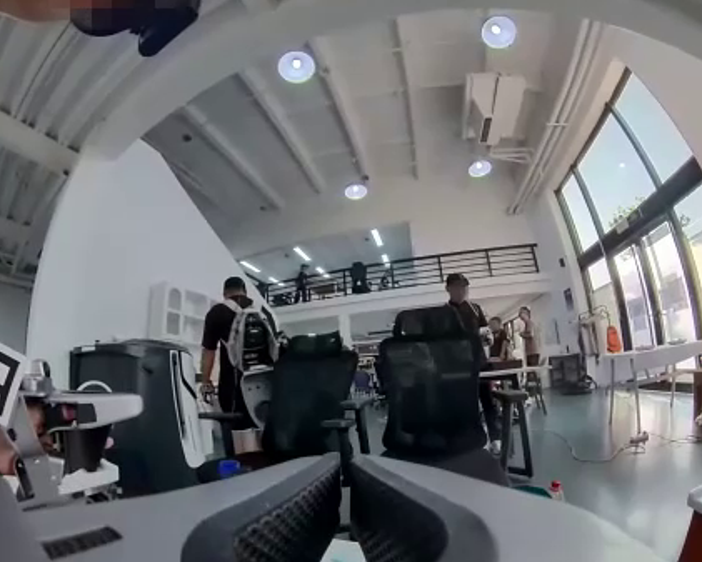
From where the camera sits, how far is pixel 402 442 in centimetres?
105.3

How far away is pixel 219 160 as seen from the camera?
6.03 metres

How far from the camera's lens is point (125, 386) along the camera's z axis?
1011 millimetres

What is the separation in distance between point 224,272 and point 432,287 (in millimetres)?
4733

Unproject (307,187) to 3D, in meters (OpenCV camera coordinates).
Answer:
(-1.298, -2.871, 7.603)

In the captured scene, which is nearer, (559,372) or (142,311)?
(142,311)

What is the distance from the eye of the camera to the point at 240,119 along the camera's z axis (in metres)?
5.28

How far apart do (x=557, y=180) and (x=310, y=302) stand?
701.9 centimetres

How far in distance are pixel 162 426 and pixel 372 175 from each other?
24.939 ft

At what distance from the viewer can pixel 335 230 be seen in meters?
7.32

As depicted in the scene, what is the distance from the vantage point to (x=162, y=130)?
15.932ft

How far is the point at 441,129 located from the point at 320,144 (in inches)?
118.48

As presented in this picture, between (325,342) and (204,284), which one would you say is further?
(204,284)

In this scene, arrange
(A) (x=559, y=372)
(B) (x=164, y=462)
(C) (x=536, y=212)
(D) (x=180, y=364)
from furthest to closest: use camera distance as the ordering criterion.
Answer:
(C) (x=536, y=212)
(A) (x=559, y=372)
(D) (x=180, y=364)
(B) (x=164, y=462)

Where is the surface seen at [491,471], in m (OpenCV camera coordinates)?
(0.511, 0.652, 0.665)

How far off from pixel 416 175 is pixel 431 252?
236.7cm

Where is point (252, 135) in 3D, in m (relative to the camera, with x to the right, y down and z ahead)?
(-2.359, -3.640, 5.745)

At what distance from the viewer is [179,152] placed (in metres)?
5.52

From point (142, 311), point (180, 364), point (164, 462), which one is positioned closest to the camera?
point (164, 462)

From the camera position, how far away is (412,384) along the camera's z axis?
1165mm

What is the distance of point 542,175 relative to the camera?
5.06 meters

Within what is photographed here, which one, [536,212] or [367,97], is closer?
[367,97]

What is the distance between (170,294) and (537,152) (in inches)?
278.87
